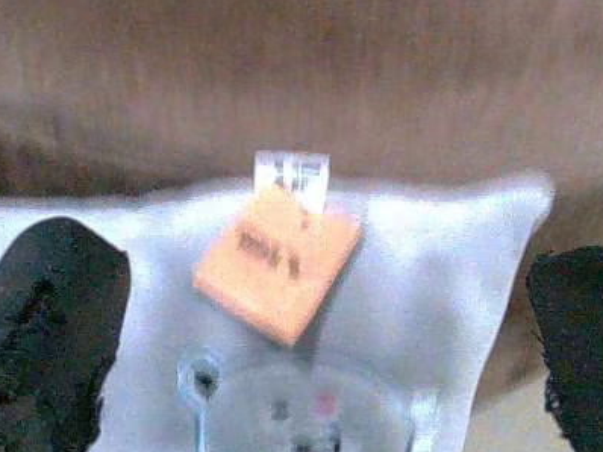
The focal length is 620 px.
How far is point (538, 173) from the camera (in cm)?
27.0
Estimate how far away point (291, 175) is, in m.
0.23
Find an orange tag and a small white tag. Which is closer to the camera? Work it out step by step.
Orange tag: at (271, 267), depth ≈ 20.8 cm
Small white tag: at (302, 175), depth ≈ 23.0 cm
Comparison: 20.8 < 23.0
Closer: orange tag
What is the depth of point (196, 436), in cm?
21.5
